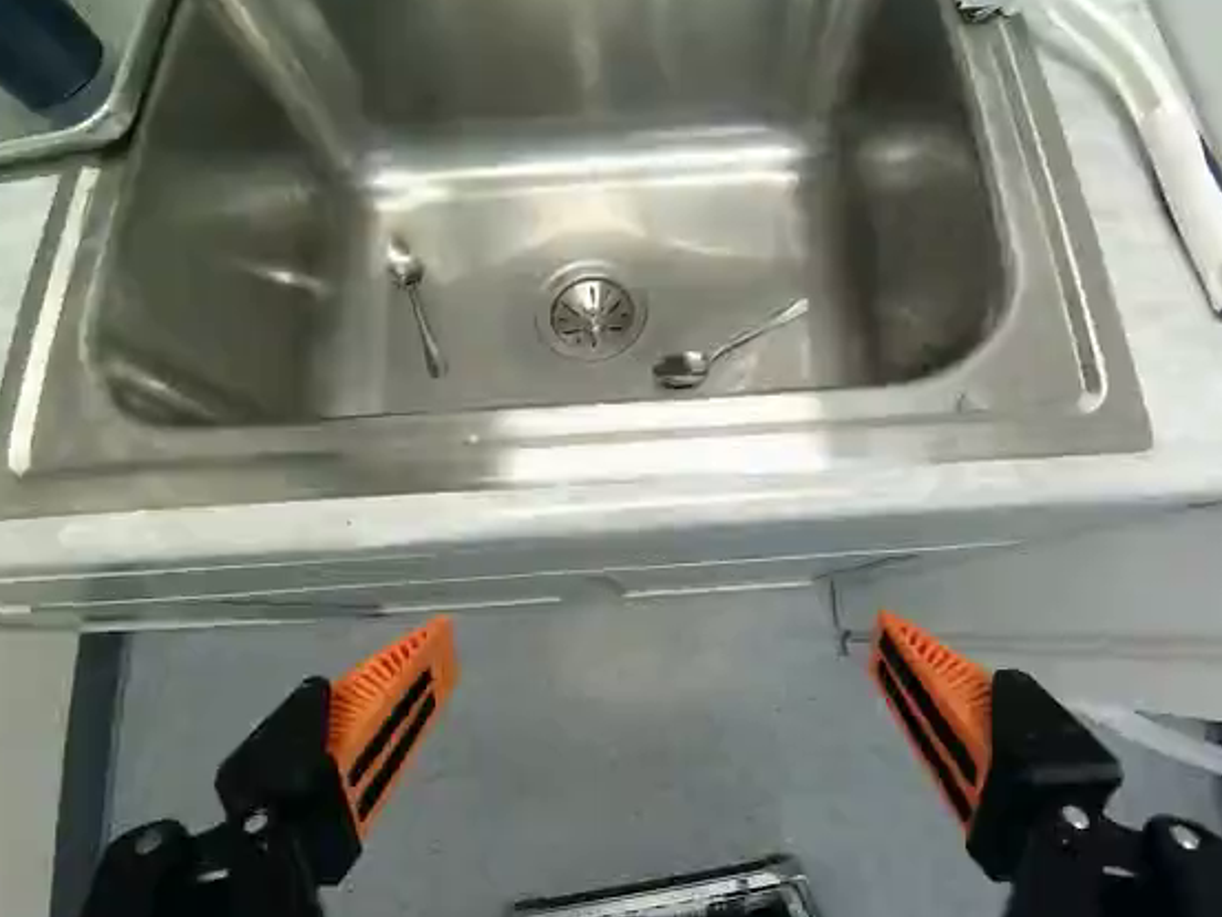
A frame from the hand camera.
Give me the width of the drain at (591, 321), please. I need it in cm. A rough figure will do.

approximately 9 cm

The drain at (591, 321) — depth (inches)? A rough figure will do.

approximately 20 in

